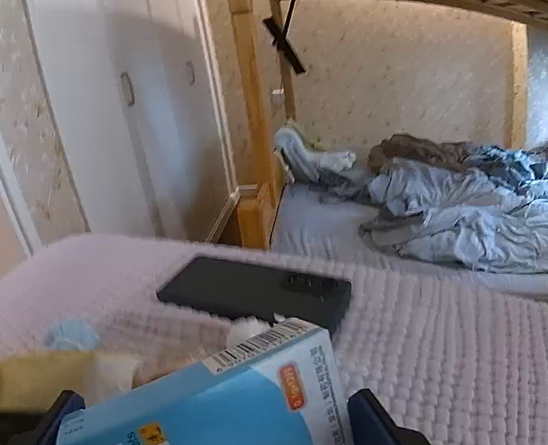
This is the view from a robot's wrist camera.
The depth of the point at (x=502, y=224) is 114 cm.
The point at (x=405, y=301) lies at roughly 30 cm from the camera.
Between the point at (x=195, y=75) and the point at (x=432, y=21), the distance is 166 cm.
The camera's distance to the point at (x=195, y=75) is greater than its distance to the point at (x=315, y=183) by 32 cm.
